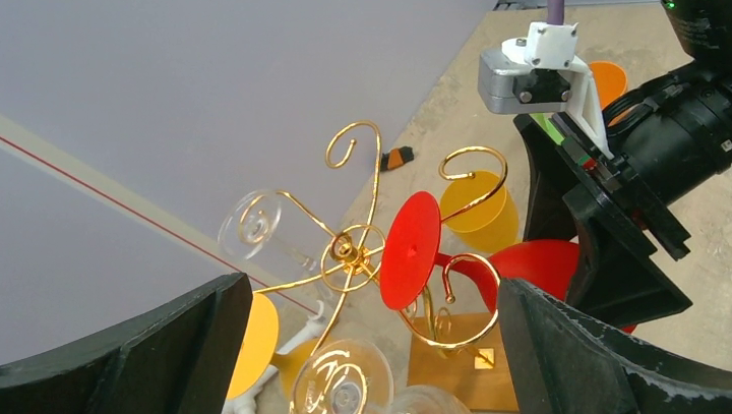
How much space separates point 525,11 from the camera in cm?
88.9

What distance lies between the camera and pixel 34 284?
568 millimetres

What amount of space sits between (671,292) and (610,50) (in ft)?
2.059

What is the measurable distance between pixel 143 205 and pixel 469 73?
638 mm

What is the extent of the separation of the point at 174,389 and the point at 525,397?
0.089 m

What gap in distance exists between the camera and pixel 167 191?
0.639m

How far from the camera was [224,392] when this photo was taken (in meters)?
0.129

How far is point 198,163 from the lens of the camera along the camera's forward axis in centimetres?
65.7

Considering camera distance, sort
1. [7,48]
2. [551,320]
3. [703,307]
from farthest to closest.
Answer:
[7,48]
[703,307]
[551,320]

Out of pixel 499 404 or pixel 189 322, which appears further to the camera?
pixel 499 404

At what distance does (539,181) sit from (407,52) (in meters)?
0.619

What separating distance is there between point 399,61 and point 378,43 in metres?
0.061

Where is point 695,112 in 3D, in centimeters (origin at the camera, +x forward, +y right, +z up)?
(20.9, 16.7, 4.8)

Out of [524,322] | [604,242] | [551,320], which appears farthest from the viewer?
[604,242]

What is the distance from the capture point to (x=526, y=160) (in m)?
0.682

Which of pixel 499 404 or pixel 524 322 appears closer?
pixel 524 322

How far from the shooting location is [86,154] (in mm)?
564

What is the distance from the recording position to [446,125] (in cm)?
83.1

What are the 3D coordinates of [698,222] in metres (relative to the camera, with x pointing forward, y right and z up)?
(0.495, 0.402, -0.018)

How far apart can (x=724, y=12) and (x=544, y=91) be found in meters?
0.075

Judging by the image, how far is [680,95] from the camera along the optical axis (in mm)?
214

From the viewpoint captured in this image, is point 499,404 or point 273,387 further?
point 273,387

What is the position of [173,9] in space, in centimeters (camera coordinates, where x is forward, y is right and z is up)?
(57.9, -24.8, 25.5)
